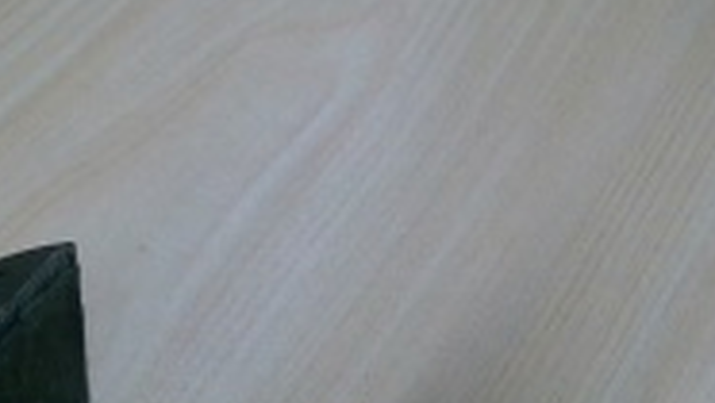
The point at column 301, row 324 and the point at column 632, row 17: which of them is farther from the lens? the point at column 632, row 17
The point at column 94, row 24 or the point at column 432, row 270: which one is farther away from the camera? the point at column 94, row 24
the depth at the point at column 543, row 189 (cm)? about 19.5 centimetres
I'd like the distance from the camera to the point at column 294, row 358. I need it in cm. about 17.1 centimetres
So how far away from us is the point at column 367, row 193 in this picture (cm)? about 19.2 centimetres
Give the 3D distance separating the point at column 632, row 17 and the point at column 543, row 189. I need it in cm. about 6.2 centimetres
Kindly provide the distance between the point at column 294, row 358 and the point at column 432, row 270. I need it in cm. about 3.6 centimetres
